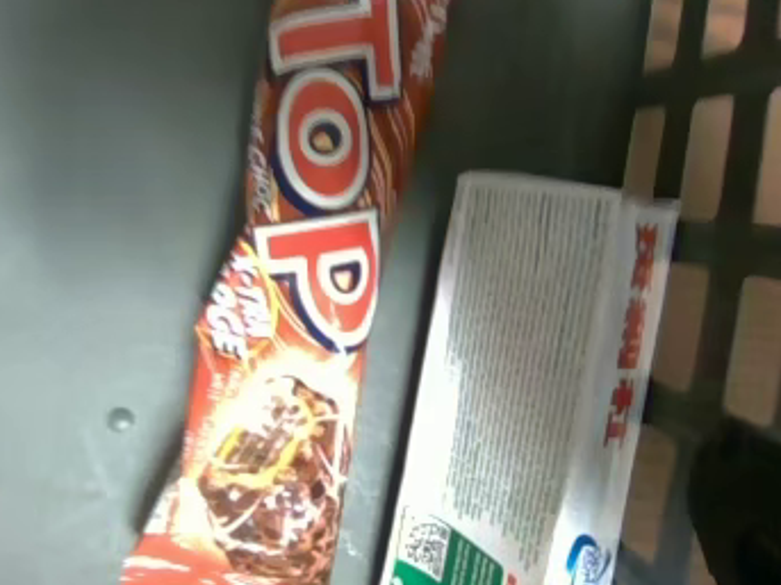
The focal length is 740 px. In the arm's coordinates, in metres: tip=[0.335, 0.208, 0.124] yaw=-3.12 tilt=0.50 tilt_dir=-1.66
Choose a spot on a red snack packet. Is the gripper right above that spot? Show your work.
Red snack packet: pixel (237, 547)
Going straight down, the gripper lands at: (303, 345)
Offset right in the image ≈ -0.016 m
Offset up in the image ≈ -0.053 m
Image right, in the arm's axes = (cos(yaw), sin(yaw)) = (cos(-3.12), sin(-3.12)) = (-1.000, -0.022)
Image up, in the arm's axes = (-sin(yaw), cos(yaw)) = (0.022, -1.000)
Move = offset right · image right + offset up · image up = -0.016 · (-1.000, -0.022) + (-0.053) · (0.022, -1.000) = (0.015, 0.053) m
Goal = tip + move = (0.335, 0.208) + (0.015, 0.053) = (0.350, 0.261) m
Distance to move = √(0.015² + 0.053²) = 0.055 m
Lined up (within 0.02 m)? 0.055 ≥ 0.02, so no
